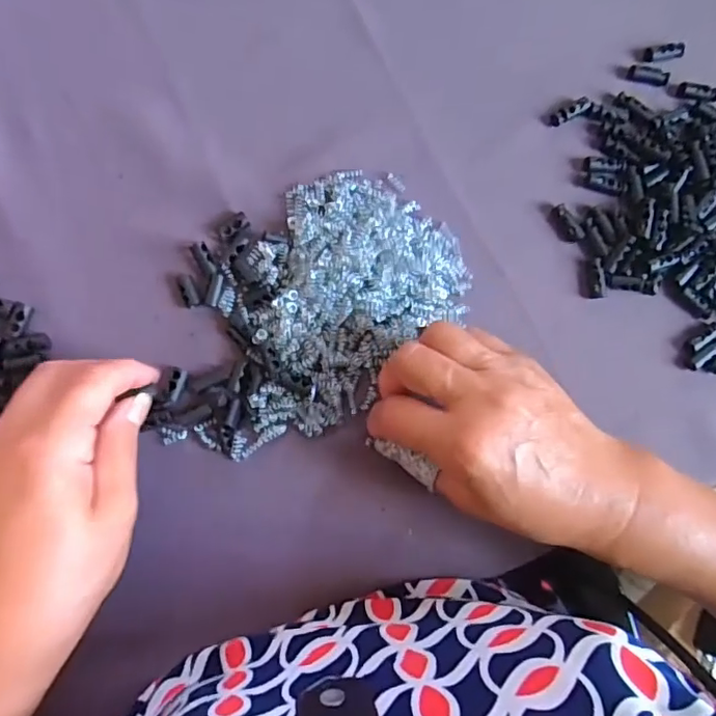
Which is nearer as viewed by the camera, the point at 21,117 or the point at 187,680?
the point at 187,680

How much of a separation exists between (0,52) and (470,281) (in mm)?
293

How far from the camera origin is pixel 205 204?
1.079 feet

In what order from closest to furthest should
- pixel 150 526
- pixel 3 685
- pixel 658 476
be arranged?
1. pixel 3 685
2. pixel 658 476
3. pixel 150 526

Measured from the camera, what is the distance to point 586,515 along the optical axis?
0.265 metres

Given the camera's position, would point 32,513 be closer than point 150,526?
Yes

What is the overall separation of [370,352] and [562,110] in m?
0.192

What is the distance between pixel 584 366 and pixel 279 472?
19.5cm

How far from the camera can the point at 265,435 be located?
32.0cm

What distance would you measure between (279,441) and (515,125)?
23.9 cm

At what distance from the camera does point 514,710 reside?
20.6 cm

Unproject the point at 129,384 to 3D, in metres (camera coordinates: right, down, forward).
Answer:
(-0.109, 0.013, 0.275)

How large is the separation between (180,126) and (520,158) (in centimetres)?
20.3

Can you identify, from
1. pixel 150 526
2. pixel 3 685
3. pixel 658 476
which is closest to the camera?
pixel 3 685

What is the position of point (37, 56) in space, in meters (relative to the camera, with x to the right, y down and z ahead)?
(-0.178, -0.168, 0.322)

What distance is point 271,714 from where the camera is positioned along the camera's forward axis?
0.225 m

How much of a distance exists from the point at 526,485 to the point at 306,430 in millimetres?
124

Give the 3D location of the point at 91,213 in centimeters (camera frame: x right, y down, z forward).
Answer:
(-14.8, -8.1, 32.2)

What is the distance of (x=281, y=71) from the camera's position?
13.28 inches

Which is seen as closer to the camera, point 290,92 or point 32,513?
point 32,513

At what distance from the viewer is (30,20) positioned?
0.323 metres

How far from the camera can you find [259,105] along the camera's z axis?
335 mm

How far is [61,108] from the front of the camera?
0.323 meters
